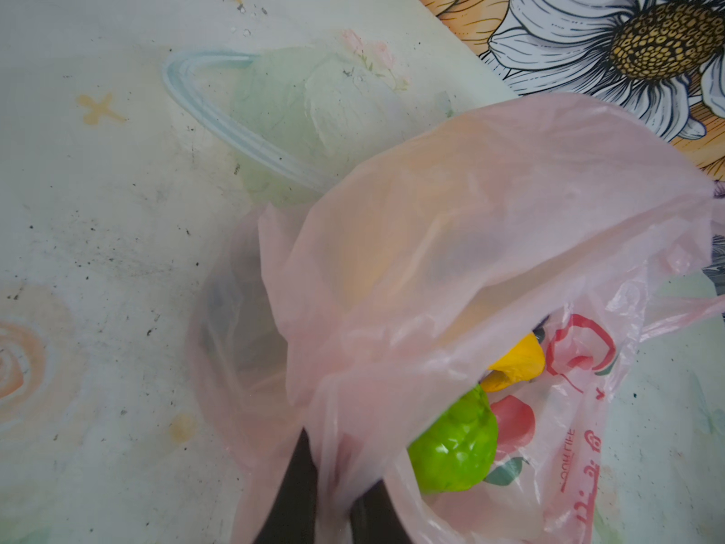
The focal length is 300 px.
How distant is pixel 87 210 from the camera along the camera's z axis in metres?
0.147

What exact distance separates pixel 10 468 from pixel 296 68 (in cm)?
28.3

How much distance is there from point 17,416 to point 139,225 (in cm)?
9.4

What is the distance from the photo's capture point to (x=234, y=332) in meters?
0.173

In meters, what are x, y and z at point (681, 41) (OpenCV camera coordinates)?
(0.354, -0.241, 0.371)

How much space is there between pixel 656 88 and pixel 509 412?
44.3cm

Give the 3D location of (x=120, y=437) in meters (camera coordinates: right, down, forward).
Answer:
(-0.114, 0.073, 0.135)

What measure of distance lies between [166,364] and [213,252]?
0.205 ft

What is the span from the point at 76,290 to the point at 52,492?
3.19 inches

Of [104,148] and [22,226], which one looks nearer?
[22,226]

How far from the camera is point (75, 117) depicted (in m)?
0.153

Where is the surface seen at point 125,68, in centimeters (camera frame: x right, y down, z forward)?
(-14.7, -11.8, 17.2)

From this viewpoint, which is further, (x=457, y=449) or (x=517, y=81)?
(x=517, y=81)

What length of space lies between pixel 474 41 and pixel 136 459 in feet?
1.687

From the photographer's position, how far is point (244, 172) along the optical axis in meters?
0.199

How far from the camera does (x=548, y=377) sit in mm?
253

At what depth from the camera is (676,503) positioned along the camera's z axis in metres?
0.387

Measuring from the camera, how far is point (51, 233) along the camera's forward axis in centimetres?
13.7

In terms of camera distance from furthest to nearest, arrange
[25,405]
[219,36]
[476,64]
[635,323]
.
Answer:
1. [476,64]
2. [635,323]
3. [219,36]
4. [25,405]

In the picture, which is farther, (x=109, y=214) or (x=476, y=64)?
(x=476, y=64)

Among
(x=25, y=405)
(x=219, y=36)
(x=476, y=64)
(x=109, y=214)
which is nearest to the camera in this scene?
(x=25, y=405)

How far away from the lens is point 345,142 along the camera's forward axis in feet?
0.831

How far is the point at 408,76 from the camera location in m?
0.323
